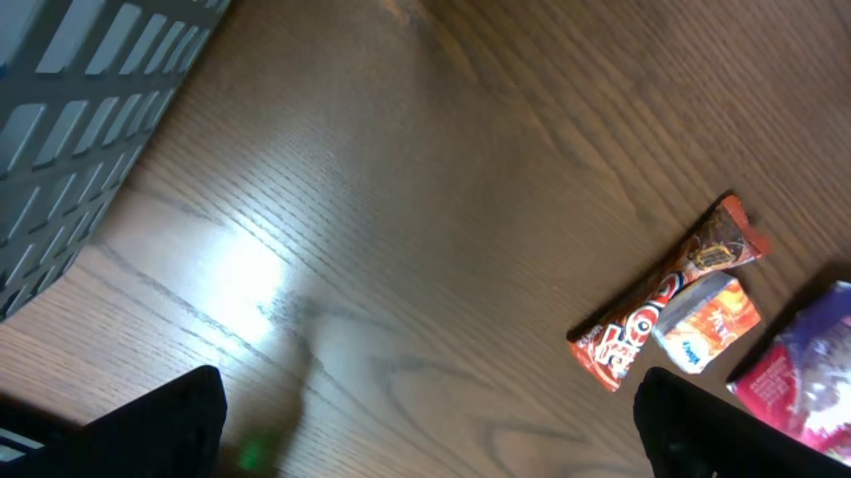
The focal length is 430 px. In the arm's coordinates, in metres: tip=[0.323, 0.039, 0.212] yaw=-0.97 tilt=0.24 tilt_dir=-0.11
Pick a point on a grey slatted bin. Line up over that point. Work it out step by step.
Grey slatted bin: at (99, 55)
Spot straight below the gripper: (378, 202)
Error right in the picture ≈ -0.102 m
Error up in the picture ≈ 0.079 m
Picture right, in the arm's axes = (cos(yaw), sin(yaw)) = (cos(-0.97), sin(-0.97)) = (0.565, -0.825)
Picture up, in the arm's axes = (-sin(yaw), cos(yaw)) = (0.825, 0.565)
Move = error right · picture right + error up · picture up = -0.102 · (0.565, -0.825) + 0.079 · (0.825, 0.565) = (0.008, 0.129) m
New position = tip + move = (0.323, 0.039) + (0.008, 0.129) = (0.331, 0.168) m
Length of the move = √(0.008² + 0.129²) = 0.129 m
Lined up already (within 0.02 m)? 0.129 ≥ 0.02, so no
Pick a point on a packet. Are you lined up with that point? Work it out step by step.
Packet: at (725, 244)
Spot straight below the gripper: (378, 202)
Error right in the picture ≈ 0.255 m
Error up in the picture ≈ -0.029 m
Picture right, in the arm's axes = (cos(yaw), sin(yaw)) = (cos(-0.97), sin(-0.97)) = (0.565, -0.825)
Picture up, in the arm's axes = (-sin(yaw), cos(yaw)) = (0.825, 0.565)
Move = error right · picture right + error up · picture up = 0.255 · (0.565, -0.825) + (-0.029) · (0.825, 0.565) = (0.120, -0.227) m
New position = tip + move = (0.323, 0.039) + (0.120, -0.227) = (0.443, -0.188) m
Length of the move = √(0.120² + (-0.227)²) = 0.257 m
Lined up (within 0.02 m)? 0.257 ≥ 0.02, so no
